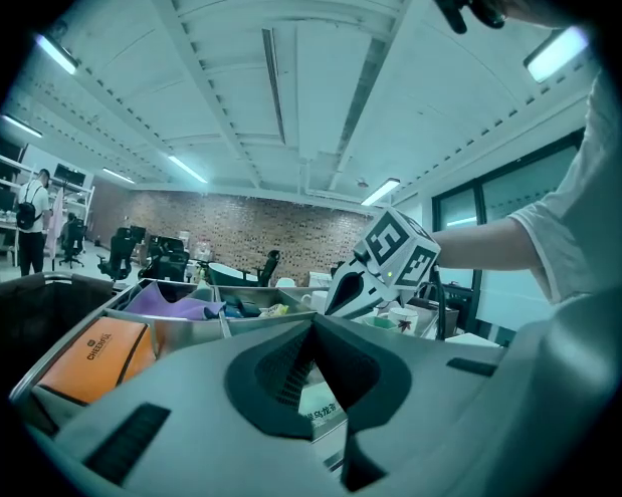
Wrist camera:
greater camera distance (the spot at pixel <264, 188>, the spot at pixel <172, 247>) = spot at pixel <264, 188>
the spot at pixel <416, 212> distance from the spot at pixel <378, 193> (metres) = 0.94
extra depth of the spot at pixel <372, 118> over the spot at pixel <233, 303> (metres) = 0.95
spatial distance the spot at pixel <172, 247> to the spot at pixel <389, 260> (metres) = 2.31
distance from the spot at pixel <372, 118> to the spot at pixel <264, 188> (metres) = 2.92
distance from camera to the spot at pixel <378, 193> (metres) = 2.54
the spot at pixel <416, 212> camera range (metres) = 2.64
